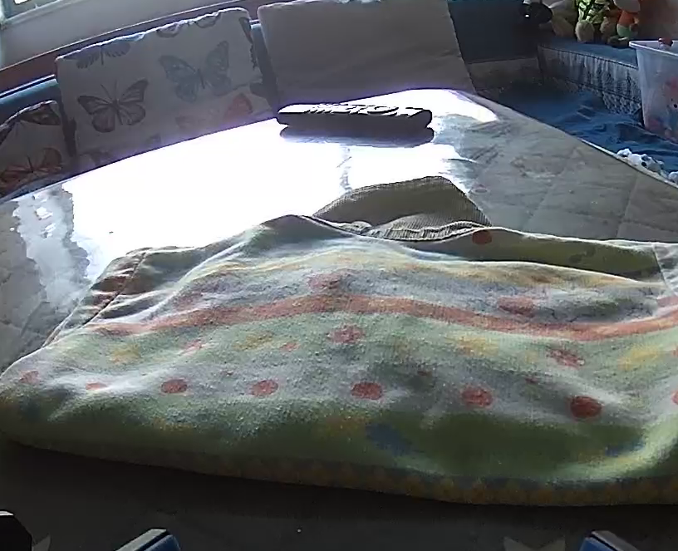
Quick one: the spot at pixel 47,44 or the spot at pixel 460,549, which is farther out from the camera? I'd go with the spot at pixel 47,44.
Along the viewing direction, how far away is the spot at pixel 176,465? The depth is 7.9 inches.
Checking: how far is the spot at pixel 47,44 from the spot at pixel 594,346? It comes to 105.4 inches.
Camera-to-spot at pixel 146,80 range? 67.7 inches.
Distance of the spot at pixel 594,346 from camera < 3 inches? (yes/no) No
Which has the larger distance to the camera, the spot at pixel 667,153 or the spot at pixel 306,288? Probably the spot at pixel 667,153.
